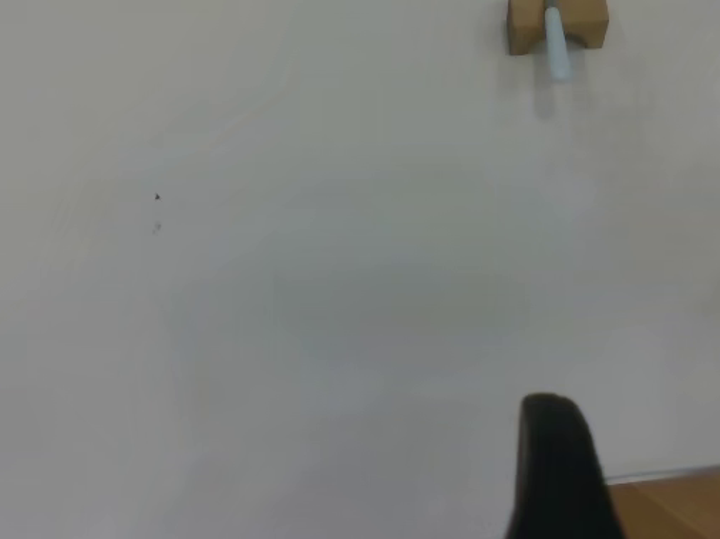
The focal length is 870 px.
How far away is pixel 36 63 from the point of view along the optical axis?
2.011 feet

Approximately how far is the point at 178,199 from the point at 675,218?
0.304 metres

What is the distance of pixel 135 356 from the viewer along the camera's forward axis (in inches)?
20.19

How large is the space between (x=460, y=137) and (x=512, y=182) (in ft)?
0.154

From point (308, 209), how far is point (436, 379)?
135 mm

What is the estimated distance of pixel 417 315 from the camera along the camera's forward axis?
50.3cm

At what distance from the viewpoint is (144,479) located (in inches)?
18.96

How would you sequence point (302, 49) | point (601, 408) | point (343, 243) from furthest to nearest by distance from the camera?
point (302, 49)
point (343, 243)
point (601, 408)

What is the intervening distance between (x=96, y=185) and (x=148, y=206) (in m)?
0.040

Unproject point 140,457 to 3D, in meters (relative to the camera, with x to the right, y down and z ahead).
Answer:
(-0.120, 0.103, 0.487)

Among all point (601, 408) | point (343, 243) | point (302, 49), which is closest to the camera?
point (601, 408)

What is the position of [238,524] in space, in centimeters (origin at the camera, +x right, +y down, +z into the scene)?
(-6.4, 13.4, 46.6)

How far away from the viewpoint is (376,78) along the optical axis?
57.7 cm

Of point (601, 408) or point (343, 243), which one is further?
point (343, 243)

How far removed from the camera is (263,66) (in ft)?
1.940

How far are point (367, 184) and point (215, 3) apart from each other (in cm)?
18.7

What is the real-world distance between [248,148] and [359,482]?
0.745 ft

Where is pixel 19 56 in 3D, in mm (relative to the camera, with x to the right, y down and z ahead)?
(-234, -148, 617)

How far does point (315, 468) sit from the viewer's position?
0.473 meters

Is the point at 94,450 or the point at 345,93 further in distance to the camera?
the point at 345,93

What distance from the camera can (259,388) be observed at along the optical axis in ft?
1.626

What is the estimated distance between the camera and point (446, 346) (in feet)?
1.619

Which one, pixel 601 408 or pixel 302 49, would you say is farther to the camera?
pixel 302 49
